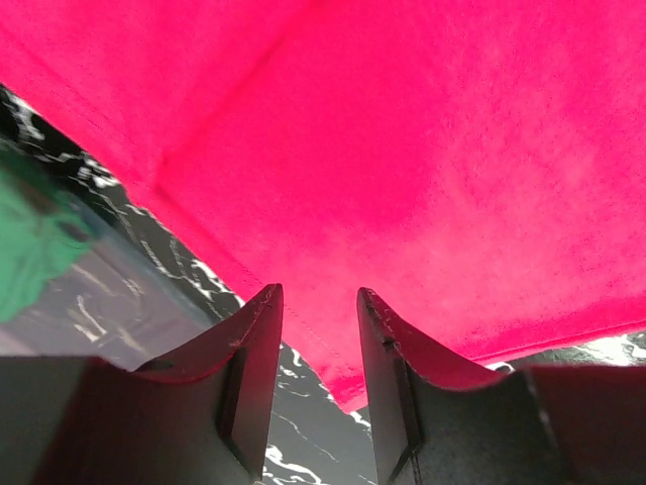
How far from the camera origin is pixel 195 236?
0.667 ft

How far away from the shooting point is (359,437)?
28.5 cm

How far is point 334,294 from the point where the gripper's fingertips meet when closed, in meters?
0.056

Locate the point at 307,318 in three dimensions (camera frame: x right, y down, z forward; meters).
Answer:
(-0.010, 0.040, 0.220)

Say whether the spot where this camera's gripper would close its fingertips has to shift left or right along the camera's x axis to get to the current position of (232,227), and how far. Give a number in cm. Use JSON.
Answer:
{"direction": "left", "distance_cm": 4.4}

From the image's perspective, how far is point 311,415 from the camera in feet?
0.939

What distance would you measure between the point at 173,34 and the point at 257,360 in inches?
4.81

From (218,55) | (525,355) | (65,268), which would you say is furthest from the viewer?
(65,268)

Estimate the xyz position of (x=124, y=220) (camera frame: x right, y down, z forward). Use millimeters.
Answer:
(-110, -14, 215)

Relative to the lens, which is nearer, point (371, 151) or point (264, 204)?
point (371, 151)

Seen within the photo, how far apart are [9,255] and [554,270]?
0.275m

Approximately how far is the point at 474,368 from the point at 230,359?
1.91 inches

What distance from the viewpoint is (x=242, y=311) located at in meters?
0.113

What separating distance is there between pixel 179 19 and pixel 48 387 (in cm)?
14.6

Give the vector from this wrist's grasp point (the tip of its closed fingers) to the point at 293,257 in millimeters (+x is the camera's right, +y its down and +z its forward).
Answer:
(-14, -14, 47)

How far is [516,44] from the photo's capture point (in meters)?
0.119

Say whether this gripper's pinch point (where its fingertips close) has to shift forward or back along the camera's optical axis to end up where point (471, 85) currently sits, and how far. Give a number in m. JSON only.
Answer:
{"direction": "back", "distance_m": 0.020}

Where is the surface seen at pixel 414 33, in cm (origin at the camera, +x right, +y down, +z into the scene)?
(2.9, -6.8, 12.5)

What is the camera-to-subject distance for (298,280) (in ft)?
0.672

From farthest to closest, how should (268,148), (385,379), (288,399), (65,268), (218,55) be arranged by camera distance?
(288,399), (65,268), (268,148), (218,55), (385,379)

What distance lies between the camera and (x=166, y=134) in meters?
0.165

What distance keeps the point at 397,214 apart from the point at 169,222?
0.375 feet

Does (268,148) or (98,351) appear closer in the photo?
(268,148)

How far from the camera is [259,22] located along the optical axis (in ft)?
0.434

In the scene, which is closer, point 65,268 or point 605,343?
point 605,343

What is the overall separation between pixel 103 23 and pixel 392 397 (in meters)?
0.167

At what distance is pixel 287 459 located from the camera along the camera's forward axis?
0.342m
